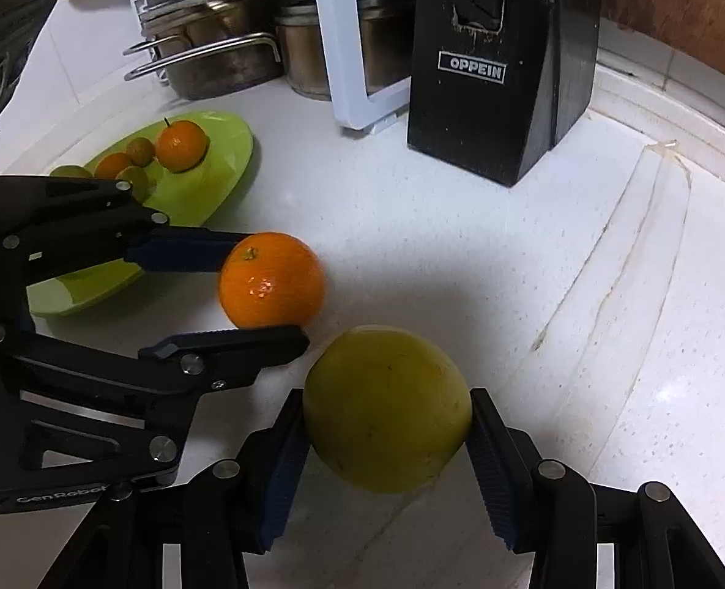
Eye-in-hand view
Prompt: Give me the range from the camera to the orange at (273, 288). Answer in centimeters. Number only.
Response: 12.6

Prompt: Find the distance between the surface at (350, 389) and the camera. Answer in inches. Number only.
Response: 3.6

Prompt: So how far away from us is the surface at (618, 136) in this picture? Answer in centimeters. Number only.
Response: 24.3

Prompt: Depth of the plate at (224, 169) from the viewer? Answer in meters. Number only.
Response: 0.229

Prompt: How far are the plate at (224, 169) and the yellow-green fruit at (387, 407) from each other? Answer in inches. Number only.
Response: 8.0

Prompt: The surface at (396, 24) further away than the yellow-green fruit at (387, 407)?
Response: yes

